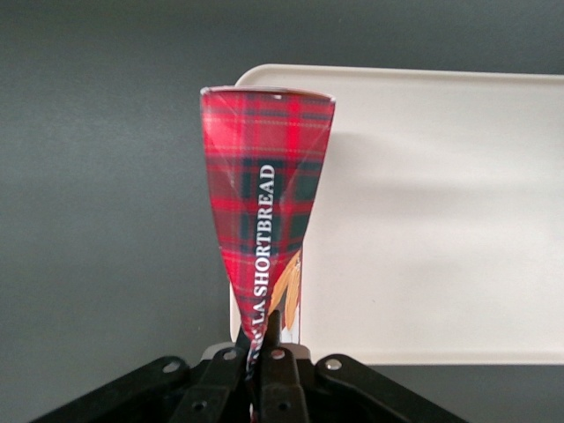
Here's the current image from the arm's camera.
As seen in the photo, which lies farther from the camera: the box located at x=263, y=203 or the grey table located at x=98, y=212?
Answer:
The grey table
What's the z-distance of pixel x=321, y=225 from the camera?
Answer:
30.7 centimetres
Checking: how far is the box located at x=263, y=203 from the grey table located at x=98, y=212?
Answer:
24.9 centimetres
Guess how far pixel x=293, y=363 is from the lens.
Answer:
11.1 centimetres
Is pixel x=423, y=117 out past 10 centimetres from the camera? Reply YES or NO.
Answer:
YES
